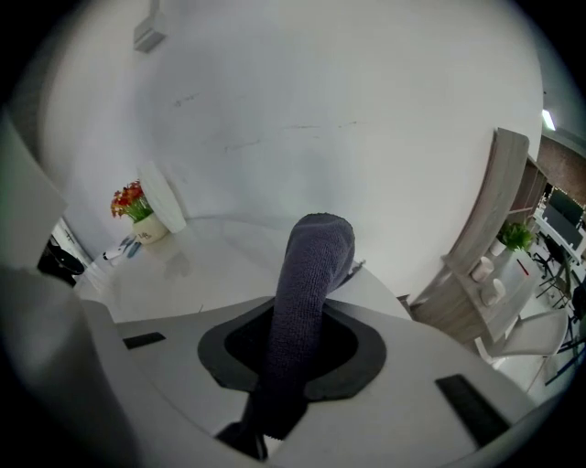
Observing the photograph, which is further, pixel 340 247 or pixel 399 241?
pixel 399 241

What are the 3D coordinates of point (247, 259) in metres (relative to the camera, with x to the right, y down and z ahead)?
(-0.083, 0.049, 0.232)

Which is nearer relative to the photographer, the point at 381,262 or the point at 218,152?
the point at 218,152

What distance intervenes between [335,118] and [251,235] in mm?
301

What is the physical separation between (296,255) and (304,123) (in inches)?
10.89

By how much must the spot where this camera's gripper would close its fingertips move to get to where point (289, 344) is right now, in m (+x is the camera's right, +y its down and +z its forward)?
(0.004, 0.017, -0.035)

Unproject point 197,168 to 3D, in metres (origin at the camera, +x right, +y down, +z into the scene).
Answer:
(-0.251, -0.160, 0.295)

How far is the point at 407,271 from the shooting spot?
1.696ft

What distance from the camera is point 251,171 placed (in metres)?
0.303

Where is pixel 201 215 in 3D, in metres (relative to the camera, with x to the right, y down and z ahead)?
(-0.284, -0.048, 0.376)

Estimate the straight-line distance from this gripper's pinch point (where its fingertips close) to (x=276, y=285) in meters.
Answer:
0.084

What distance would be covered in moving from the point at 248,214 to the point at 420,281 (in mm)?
915

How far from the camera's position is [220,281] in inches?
7.78

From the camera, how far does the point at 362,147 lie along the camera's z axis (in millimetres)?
262

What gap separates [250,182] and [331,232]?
10.96 inches

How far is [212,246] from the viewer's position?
10.66 inches

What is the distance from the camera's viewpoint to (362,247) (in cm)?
43.2

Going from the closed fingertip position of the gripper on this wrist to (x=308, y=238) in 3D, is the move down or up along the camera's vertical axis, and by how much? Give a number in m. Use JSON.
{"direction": "up", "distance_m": 0.048}

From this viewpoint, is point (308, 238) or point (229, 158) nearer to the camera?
point (308, 238)

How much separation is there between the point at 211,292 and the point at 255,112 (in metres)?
0.342

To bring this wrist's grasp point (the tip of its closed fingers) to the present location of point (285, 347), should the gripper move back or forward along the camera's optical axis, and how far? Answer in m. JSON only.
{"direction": "back", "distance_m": 0.036}

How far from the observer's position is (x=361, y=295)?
15.6cm

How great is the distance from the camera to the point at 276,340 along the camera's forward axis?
0.074 meters

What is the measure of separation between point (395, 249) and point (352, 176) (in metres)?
0.325

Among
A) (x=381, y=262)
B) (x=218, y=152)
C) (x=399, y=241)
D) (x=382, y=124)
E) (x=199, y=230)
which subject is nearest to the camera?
(x=382, y=124)

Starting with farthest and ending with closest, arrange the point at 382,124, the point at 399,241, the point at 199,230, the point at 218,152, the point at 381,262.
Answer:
1. the point at 381,262
2. the point at 399,241
3. the point at 199,230
4. the point at 218,152
5. the point at 382,124

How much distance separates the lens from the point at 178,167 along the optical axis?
0.950 feet
